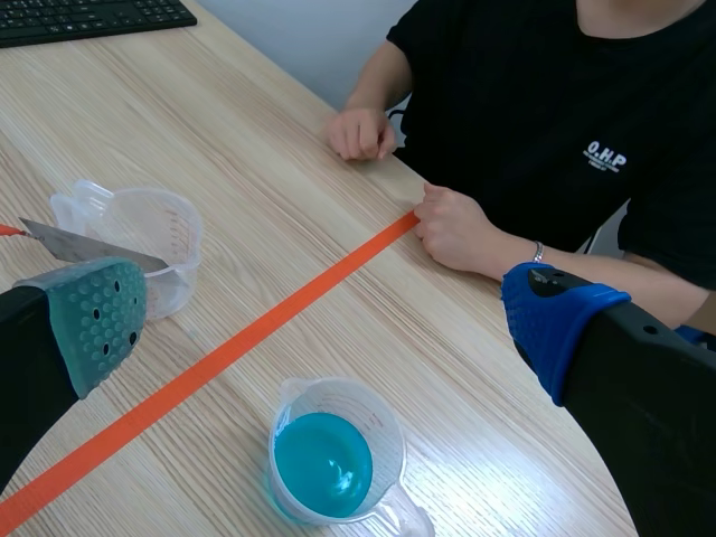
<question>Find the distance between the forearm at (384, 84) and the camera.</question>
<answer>~61.6 centimetres.</answer>
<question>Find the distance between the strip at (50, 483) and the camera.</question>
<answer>~29.8 centimetres.</answer>
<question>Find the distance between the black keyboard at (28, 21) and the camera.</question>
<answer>~56.9 centimetres.</answer>
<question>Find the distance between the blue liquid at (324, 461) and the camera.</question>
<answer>~33.9 centimetres.</answer>
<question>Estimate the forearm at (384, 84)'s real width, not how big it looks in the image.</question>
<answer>~7.6 centimetres.</answer>
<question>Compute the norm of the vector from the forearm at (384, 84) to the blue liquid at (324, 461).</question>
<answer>~49.6 centimetres.</answer>
